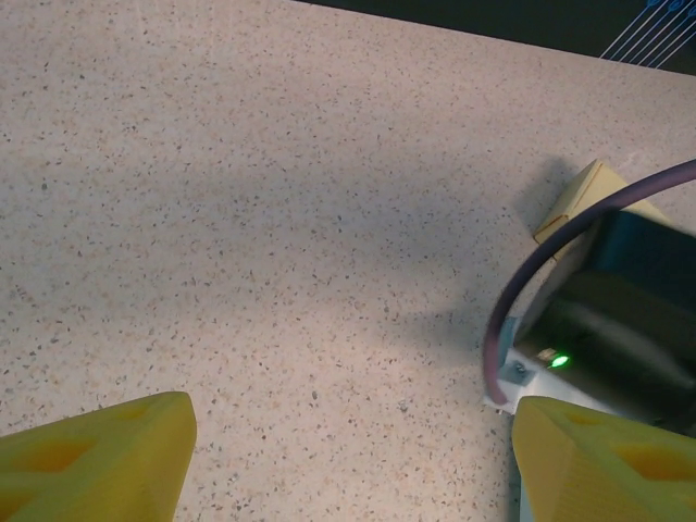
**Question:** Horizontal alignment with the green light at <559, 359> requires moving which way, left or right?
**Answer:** right

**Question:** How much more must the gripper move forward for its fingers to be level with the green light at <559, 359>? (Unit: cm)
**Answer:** 6.0

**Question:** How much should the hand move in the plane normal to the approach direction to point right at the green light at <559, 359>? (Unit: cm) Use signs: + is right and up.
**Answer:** (7.8, -3.4)

